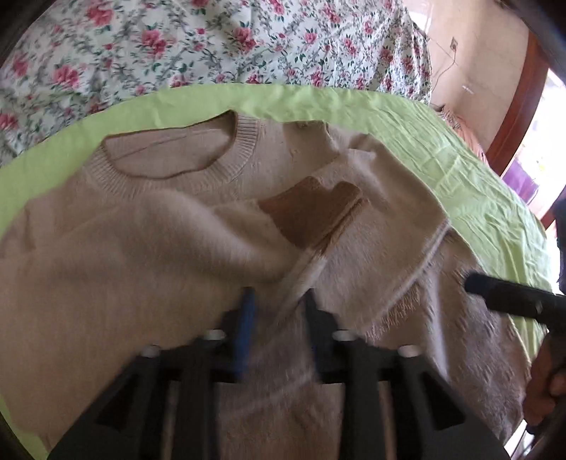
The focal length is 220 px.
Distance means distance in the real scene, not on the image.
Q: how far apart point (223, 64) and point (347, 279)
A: 14.9 inches
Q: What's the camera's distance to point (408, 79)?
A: 19.5 inches
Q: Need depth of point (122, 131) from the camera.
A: 7.8 inches
